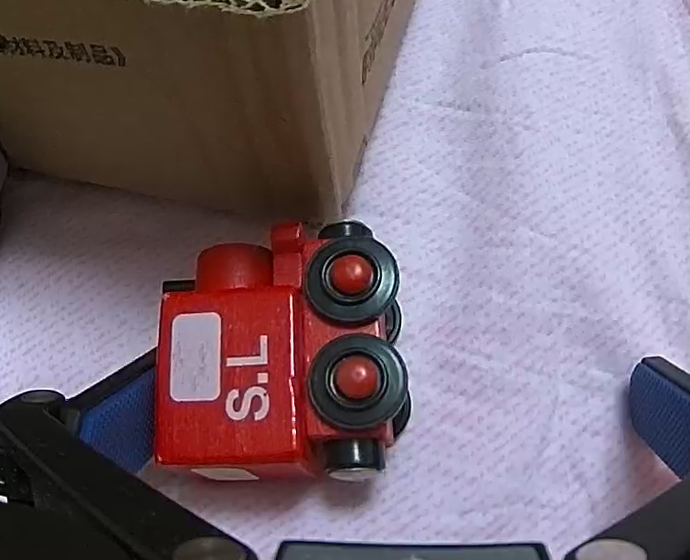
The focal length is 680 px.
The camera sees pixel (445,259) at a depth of 16.4 centimetres.
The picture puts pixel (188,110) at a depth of 12.7 centimetres.
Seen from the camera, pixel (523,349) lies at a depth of 15.3 centimetres.
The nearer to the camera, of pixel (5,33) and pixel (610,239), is pixel (5,33).
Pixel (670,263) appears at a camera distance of 15.7 centimetres.
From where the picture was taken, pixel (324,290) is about 12.7 centimetres away.
